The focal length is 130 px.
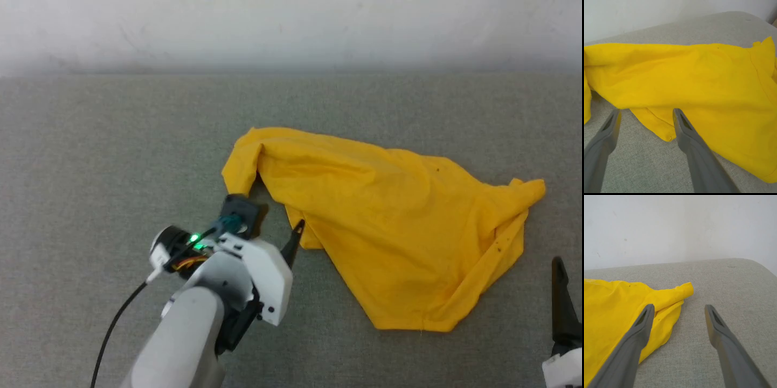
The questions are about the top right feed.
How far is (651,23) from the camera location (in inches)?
17.41

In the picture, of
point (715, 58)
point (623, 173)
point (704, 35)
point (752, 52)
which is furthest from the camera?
point (704, 35)

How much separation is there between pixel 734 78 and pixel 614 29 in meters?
0.381

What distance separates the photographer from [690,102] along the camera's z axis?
179 mm

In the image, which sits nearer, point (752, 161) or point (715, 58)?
point (752, 161)

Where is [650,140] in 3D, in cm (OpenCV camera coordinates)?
(-3.6, 5.4, 16.1)

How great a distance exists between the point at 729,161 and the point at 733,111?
65mm

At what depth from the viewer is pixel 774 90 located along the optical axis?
24.5 centimetres

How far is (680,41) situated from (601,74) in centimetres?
20.4

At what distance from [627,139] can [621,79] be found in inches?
3.19

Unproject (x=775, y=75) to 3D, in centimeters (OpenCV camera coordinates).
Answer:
(16.9, -3.9, 27.3)

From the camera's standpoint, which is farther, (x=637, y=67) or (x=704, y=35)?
(x=704, y=35)

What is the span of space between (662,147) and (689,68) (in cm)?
11.0

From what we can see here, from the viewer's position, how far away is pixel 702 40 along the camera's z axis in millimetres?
329

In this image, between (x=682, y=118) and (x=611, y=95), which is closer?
(x=682, y=118)

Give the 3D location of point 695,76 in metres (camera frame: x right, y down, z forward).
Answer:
(0.020, -0.028, 0.191)

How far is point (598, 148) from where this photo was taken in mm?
61

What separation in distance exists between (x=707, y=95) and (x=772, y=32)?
0.414 m

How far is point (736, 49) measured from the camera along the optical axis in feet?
0.908

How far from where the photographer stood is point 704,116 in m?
0.191

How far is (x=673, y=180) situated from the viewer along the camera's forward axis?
14.7cm

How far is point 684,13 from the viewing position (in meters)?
0.490

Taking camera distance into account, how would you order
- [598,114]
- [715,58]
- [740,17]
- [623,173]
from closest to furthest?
[623,173] < [598,114] < [715,58] < [740,17]
